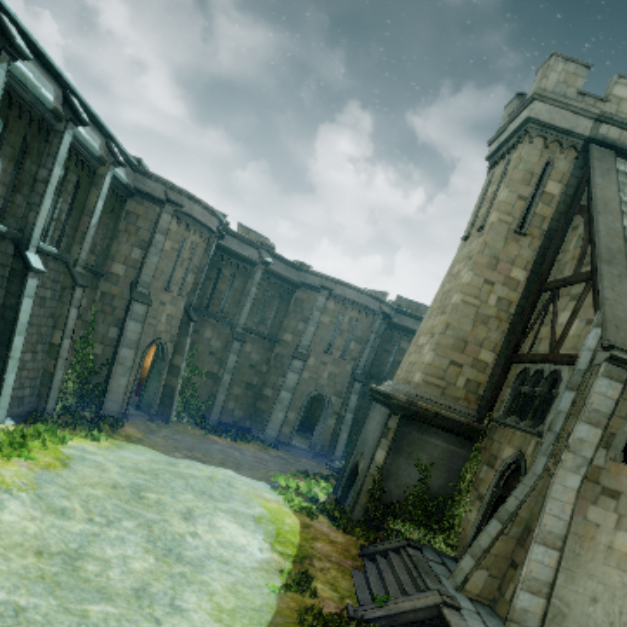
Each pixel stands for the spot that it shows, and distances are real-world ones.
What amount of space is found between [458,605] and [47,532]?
9151 millimetres

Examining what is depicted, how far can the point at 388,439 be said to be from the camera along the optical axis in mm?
18564

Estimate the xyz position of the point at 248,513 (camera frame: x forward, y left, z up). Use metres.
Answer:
(15.69, 1.95, -5.98)

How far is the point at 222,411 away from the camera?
102ft

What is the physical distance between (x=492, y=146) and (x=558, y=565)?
16.2 m

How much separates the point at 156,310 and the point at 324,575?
49.2ft

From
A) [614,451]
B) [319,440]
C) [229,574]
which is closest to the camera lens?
[229,574]

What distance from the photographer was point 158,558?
11.2 m

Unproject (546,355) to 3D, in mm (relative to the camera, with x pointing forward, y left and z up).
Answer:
(16568, -6490, -1340)

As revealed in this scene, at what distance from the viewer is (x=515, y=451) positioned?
15981mm

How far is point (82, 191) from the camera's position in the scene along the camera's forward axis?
19129 mm

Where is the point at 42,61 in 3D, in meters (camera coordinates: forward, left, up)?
(14.63, 6.98, 6.30)

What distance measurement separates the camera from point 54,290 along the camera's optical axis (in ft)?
61.8

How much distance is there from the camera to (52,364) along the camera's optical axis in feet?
62.6

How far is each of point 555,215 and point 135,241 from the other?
15841mm

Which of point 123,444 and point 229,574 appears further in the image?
point 123,444

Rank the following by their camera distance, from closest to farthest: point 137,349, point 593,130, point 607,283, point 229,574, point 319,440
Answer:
1. point 229,574
2. point 607,283
3. point 593,130
4. point 137,349
5. point 319,440

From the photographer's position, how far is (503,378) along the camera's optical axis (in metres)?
18.9

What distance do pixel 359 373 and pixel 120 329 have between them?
636 inches

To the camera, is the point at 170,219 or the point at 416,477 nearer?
the point at 416,477

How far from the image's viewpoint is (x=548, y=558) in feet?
41.4

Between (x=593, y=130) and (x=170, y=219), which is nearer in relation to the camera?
(x=593, y=130)

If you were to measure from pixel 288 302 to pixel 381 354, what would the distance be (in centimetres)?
714
